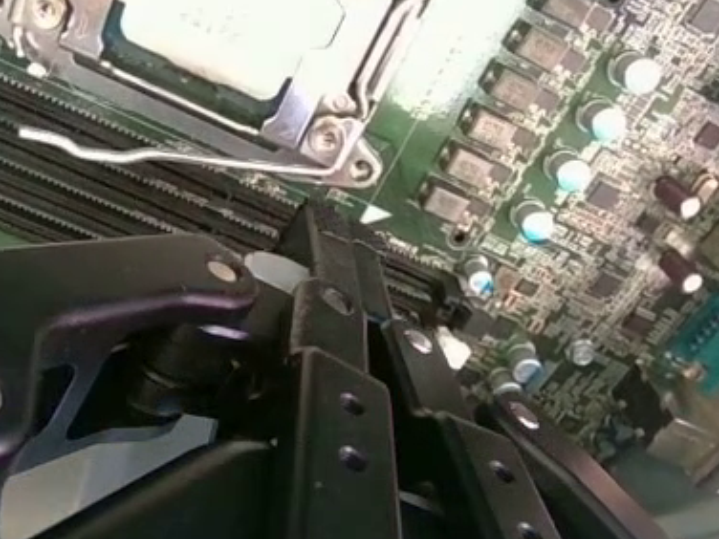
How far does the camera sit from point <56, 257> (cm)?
9.1 cm
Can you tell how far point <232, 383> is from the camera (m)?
0.110 m
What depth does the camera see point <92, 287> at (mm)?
89 mm
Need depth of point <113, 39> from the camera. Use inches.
6.5 in
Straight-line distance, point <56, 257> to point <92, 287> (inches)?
0.3 in
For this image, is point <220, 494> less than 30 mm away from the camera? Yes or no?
no
